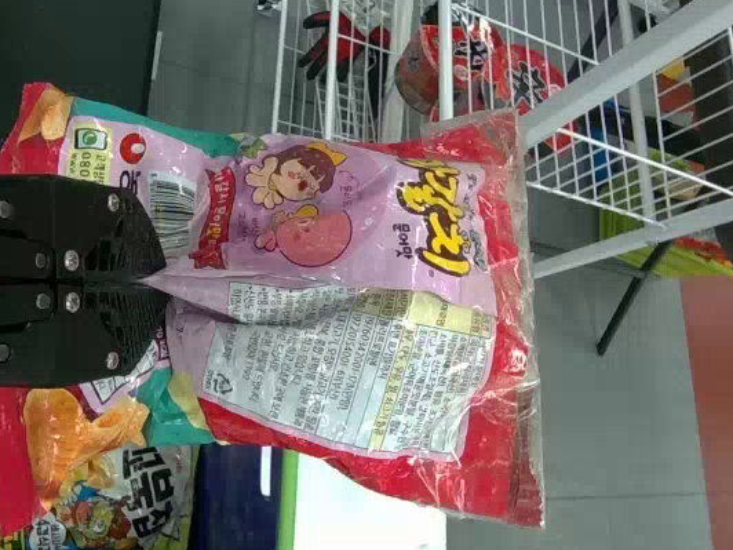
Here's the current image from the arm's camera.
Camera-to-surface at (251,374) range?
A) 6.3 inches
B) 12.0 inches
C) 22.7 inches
A) 6.3 inches

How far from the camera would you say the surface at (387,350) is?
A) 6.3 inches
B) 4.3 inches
A) 6.3 inches

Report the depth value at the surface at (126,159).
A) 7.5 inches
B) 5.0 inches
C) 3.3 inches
A) 7.5 inches

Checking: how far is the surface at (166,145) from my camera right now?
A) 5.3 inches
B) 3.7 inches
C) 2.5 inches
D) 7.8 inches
D) 7.8 inches

